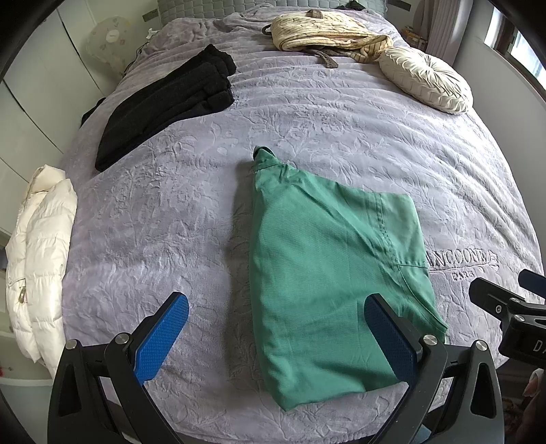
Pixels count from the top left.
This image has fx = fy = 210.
Give me the depth of the green garment at pixel column 324, row 273.
Answer: 24.5 centimeters.
How far into the scene is the spot at pixel column 306, row 258, counting from the camera?
Answer: 25.3 centimeters.
What distance separates the lilac bedspread at pixel column 170, row 212 from the camera?
Answer: 34.1 centimeters.
What depth does the camera see the spot at pixel column 226, row 306 at?
Answer: 27.6 centimeters.
